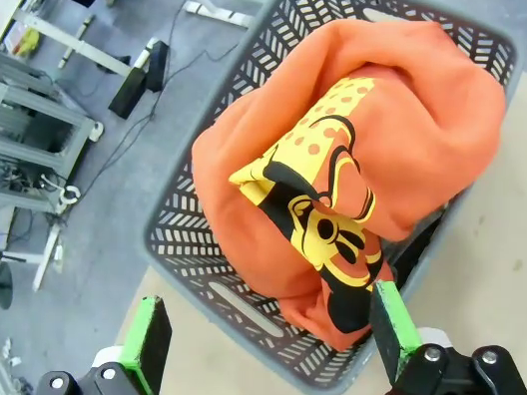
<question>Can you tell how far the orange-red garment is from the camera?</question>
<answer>Its depth is about 7.5 in.</answer>
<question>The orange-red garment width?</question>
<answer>My estimate is 5.3 in.</answer>
